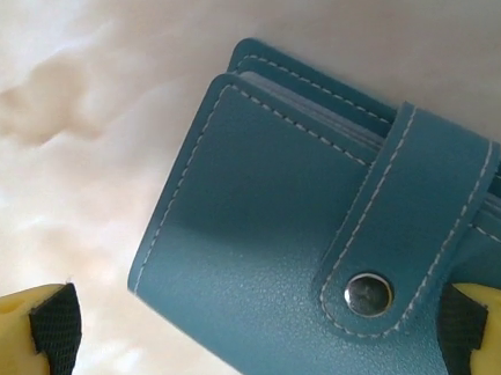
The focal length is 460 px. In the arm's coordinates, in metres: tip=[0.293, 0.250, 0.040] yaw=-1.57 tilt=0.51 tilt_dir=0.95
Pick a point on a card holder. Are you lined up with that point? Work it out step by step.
Card holder: at (269, 257)
Going straight down, the gripper lands at: (270, 294)
Gap right in the picture: about -0.001 m
Gap up in the picture: about 0.009 m
Picture right, in the arm's axes = (cos(yaw), sin(yaw)) = (cos(-1.57), sin(-1.57)) = (0.001, -1.000)
Picture up, in the arm's axes = (-sin(yaw), cos(yaw)) = (1.000, 0.001)
Move = gap right * picture right + gap up * picture up = -0.001 * (0.001, -1.000) + 0.009 * (1.000, 0.001) = (0.009, 0.001) m
Goal = tip + move = (0.293, 0.250) + (0.009, 0.001) = (0.302, 0.251) m
Distance to move = sqrt(0.009^2 + 0.001^2) = 0.009 m
Lined up (within 0.02 m)? 0.009 < 0.02, so yes
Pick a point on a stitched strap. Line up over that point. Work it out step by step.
Stitched strap: at (407, 211)
Going straight down, the gripper lands at: (270, 294)
Gap right in the picture: about 0.027 m
Gap up in the picture: about 0.022 m
Picture right, in the arm's axes = (cos(yaw), sin(yaw)) = (cos(-1.57), sin(-1.57)) = (0.001, -1.000)
Picture up, in the arm's axes = (-sin(yaw), cos(yaw)) = (1.000, 0.001)
Move = gap right * picture right + gap up * picture up = 0.027 * (0.001, -1.000) + 0.022 * (1.000, 0.001) = (0.022, -0.027) m
Goal = tip + move = (0.293, 0.250) + (0.022, -0.027) = (0.315, 0.223) m
Distance to move = sqrt(0.022^2 + (-0.027)^2) = 0.035 m
Already lined up (within 0.02 m)? 0.035 >= 0.02, so no
